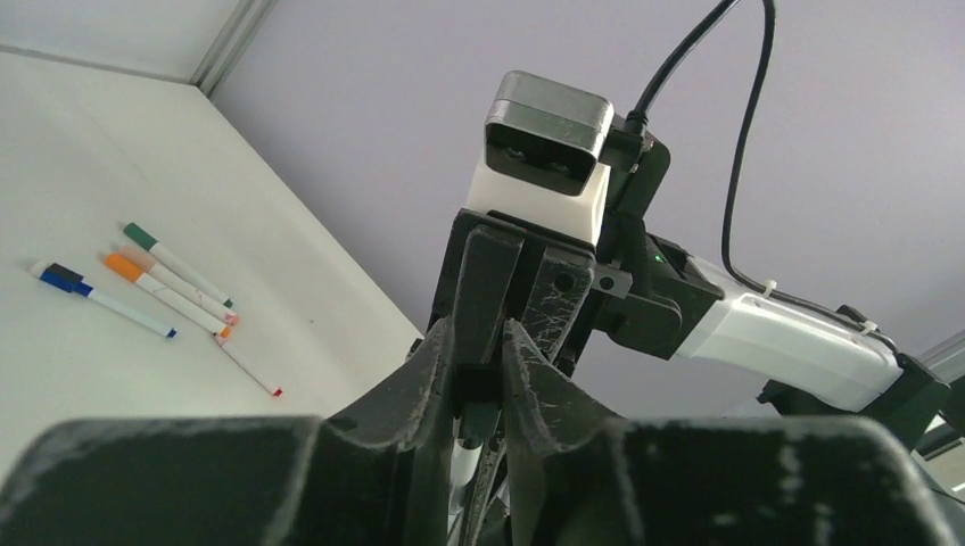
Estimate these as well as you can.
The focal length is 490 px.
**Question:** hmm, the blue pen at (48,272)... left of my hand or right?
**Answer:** Left.

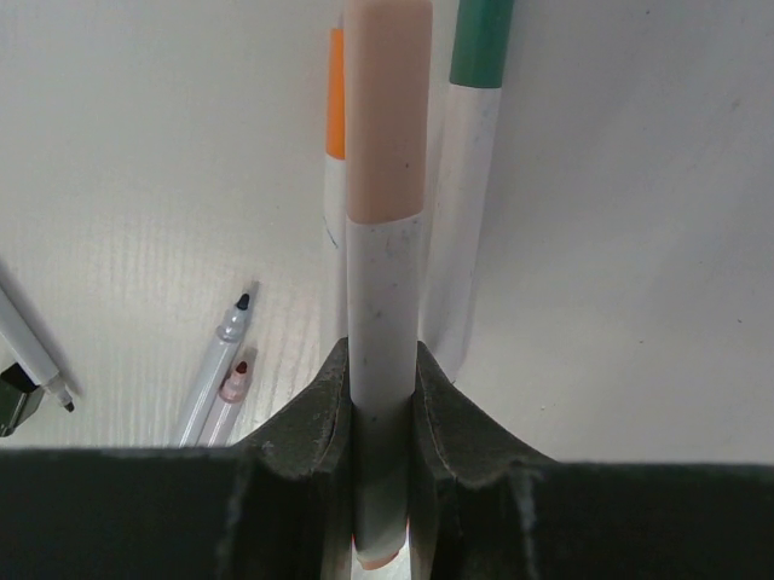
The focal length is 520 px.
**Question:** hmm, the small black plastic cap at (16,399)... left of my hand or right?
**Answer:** Left.

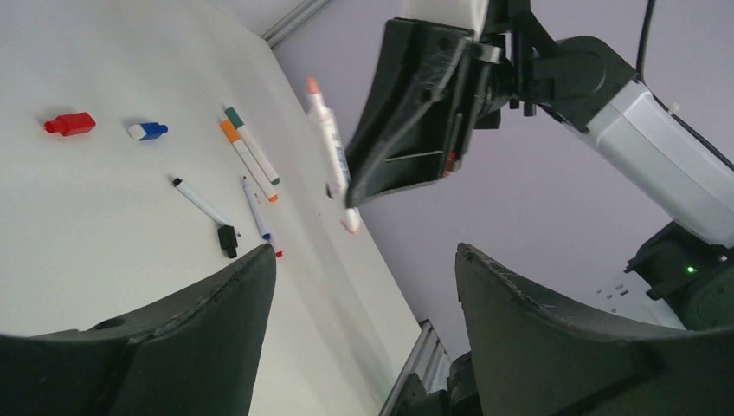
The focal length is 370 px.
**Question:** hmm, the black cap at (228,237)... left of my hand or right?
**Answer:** Left.

